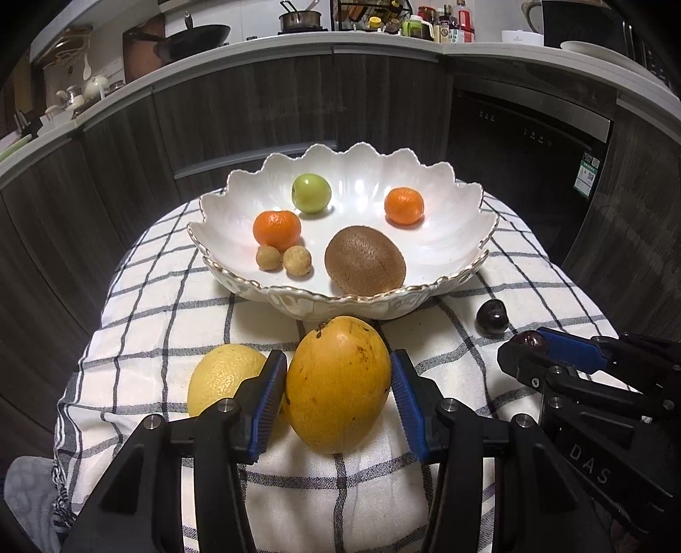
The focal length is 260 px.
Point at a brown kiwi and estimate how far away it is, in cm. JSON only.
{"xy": [362, 262], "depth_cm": 18.2}
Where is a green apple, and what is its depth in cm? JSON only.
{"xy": [310, 192], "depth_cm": 28.1}
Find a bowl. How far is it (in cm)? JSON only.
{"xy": [443, 250], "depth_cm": 23.9}
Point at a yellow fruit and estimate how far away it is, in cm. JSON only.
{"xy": [339, 371], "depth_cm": 10.0}
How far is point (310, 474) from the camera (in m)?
0.124
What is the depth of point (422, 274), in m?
0.224
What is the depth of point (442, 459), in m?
0.061
